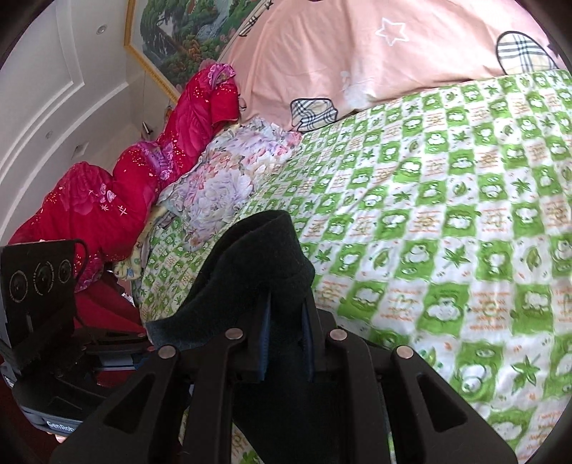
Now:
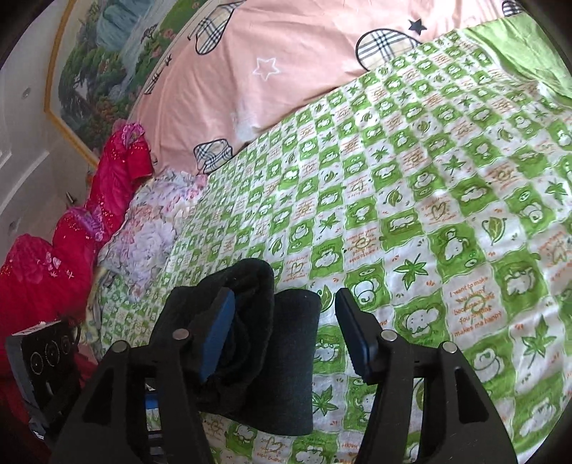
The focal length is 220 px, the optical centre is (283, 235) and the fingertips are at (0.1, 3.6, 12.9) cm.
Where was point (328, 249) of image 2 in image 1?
[448, 296]
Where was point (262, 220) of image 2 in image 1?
[367, 214]
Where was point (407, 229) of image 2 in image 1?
[540, 315]
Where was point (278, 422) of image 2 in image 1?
out of view
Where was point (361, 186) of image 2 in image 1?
[499, 221]
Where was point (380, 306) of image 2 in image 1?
[479, 402]
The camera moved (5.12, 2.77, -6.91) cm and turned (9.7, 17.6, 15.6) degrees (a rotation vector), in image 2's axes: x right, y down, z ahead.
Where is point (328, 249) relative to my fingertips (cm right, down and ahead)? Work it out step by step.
Match in image 1: (448, 296)
Lens distortion: too large to triangulate
Depth: about 23.2 cm
Right of the camera = (x - centre x) * depth / focal length = (328 - 283) * 23.2 / 220 = 4.7 cm
Down from the camera = (y - centre y) * depth / focal length = (249 - 235) * 23.2 / 220 = 1.5 cm
From the fingertips = (right, down, depth) - fingertips = (4.7, 1.5, 23.2) - (0.1, 3.6, 12.9) = (4.6, -2.1, 10.3) cm
Between the fingers? no
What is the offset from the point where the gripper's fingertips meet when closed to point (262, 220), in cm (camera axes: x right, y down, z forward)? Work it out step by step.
Match in image 1: (367, 214)
Lens distortion: too large to triangulate
Depth: about 35.5 cm
Right of the camera = (x - centre x) * depth / focal length = (262 - 283) * 35.5 / 220 = -3.4 cm
Down from the camera = (y - centre y) * depth / focal length = (220 - 235) * 35.5 / 220 = -2.4 cm
From the fingertips = (right, down, depth) - fingertips = (-3.4, -2.4, 35.5) - (0.1, 3.6, 12.9) = (-3.5, -6.0, 22.6) cm
Between the fingers? no
